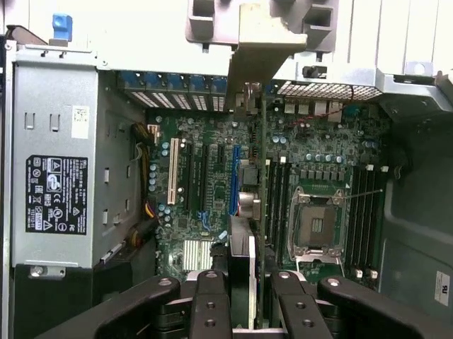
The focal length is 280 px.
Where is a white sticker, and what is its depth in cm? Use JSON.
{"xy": [81, 112], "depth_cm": 22.3}
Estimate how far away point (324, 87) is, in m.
0.29
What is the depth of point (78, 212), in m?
0.23
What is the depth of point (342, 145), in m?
0.38
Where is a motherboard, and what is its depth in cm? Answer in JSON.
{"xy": [326, 159], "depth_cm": 36.8}
